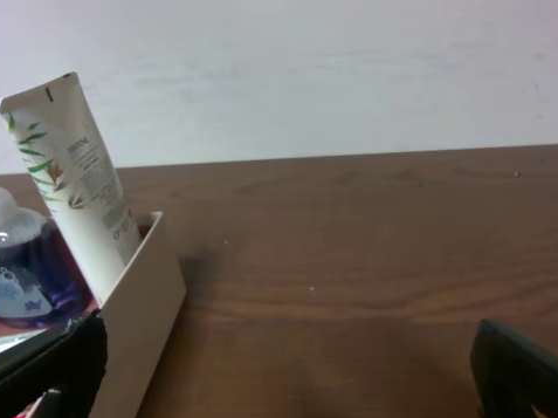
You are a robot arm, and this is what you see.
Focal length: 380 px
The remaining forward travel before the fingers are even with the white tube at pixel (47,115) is 15.8 cm.
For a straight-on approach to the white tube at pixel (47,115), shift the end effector 14.4 cm to the left and 2.8 cm up.
